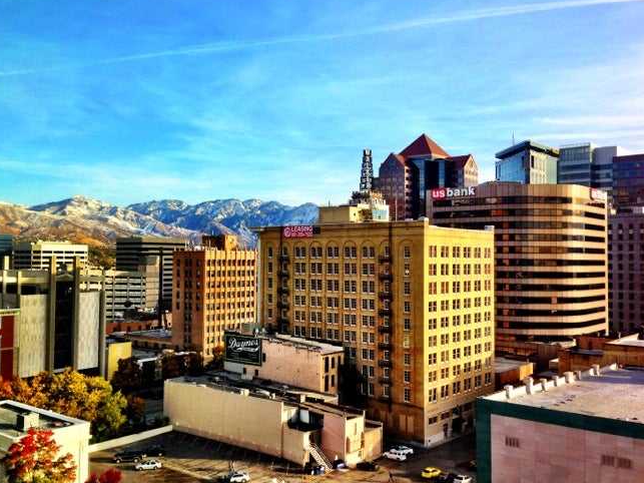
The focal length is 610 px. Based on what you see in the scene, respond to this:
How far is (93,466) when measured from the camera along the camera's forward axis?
2937 inches

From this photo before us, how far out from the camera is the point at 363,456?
3104 inches

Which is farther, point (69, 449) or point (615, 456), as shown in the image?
point (69, 449)

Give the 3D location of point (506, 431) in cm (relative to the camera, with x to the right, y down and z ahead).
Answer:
(1486, 1531, 4954)

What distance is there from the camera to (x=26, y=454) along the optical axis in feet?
177

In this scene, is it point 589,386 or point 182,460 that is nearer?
point 589,386

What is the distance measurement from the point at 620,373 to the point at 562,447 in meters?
29.4

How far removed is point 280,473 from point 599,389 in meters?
37.3

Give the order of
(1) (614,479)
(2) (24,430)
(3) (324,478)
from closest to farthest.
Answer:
1. (1) (614,479)
2. (2) (24,430)
3. (3) (324,478)

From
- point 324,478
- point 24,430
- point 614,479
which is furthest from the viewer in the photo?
point 324,478

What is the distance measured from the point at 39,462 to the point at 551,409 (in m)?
44.4

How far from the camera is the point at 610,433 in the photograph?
1777 inches

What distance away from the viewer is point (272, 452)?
262 ft

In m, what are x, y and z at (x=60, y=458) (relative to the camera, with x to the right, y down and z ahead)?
(-24.20, 20.07, 56.47)

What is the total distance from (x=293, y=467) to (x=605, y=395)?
37769 millimetres

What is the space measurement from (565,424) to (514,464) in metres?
5.27

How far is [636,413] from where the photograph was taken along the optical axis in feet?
162

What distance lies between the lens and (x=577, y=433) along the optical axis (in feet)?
152

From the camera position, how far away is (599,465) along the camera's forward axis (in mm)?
45404

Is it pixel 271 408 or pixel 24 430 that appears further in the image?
pixel 271 408

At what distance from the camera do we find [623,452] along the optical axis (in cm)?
4470

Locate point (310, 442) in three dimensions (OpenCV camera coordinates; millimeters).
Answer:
(-1398, 25321, 77221)

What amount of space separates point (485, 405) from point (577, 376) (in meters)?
22.0
